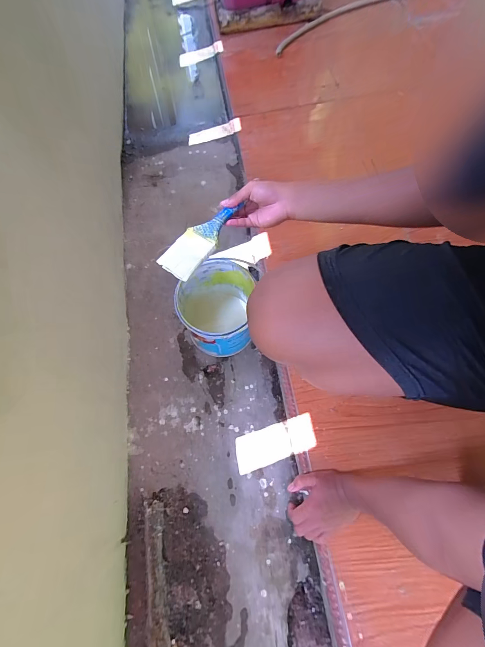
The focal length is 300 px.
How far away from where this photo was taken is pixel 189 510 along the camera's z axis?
677mm

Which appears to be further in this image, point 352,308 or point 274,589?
point 274,589

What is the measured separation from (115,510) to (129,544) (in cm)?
8.6

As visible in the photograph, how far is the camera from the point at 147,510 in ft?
2.14

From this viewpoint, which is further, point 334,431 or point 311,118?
point 311,118

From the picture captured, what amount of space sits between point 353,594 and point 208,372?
497 millimetres

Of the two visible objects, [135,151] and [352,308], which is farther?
[135,151]

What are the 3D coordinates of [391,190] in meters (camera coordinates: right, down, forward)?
(0.231, -0.211, 0.486)

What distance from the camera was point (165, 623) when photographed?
0.61 m

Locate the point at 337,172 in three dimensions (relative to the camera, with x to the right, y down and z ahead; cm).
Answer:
(31.1, -50.3, 100.5)

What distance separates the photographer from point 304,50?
1.18m

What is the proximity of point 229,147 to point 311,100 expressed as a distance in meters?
0.38

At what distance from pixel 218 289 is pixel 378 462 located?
53.0 cm

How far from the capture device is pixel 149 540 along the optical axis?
641 mm

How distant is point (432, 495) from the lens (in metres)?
0.37

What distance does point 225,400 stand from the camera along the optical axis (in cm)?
75.5

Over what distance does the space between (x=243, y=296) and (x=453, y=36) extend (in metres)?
1.42

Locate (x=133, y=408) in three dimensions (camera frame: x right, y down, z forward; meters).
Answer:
(-0.274, 0.207, 0.746)

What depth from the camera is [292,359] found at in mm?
346

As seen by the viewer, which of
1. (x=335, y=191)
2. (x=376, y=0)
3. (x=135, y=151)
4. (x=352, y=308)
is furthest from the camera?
(x=376, y=0)

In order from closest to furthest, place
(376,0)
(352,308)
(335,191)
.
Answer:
(352,308) < (335,191) < (376,0)

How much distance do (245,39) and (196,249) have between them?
1258mm

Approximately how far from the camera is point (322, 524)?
608 mm
